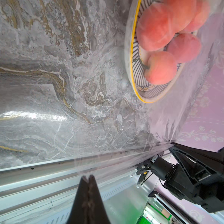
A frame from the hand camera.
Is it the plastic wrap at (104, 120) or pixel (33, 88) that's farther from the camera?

The plastic wrap at (104, 120).

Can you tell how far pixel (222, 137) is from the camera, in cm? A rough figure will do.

69 cm.

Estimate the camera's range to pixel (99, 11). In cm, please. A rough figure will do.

14 cm.

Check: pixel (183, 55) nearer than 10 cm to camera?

No.

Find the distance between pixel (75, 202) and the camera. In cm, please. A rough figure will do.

7 cm.

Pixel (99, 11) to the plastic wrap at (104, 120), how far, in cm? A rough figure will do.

15 cm.

